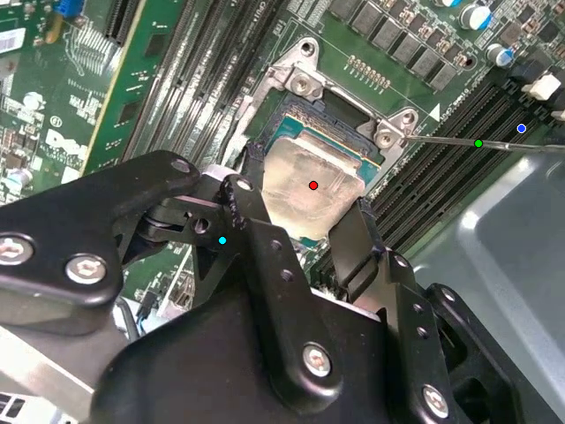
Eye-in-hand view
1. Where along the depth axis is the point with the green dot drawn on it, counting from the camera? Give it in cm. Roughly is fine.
12
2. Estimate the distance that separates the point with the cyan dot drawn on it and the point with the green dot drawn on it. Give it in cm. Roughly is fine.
10
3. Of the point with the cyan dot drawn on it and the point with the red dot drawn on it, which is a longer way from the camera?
point with the red dot drawn on it
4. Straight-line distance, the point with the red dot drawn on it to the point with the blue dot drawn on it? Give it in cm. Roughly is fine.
10
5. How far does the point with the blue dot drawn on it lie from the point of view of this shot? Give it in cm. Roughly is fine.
16
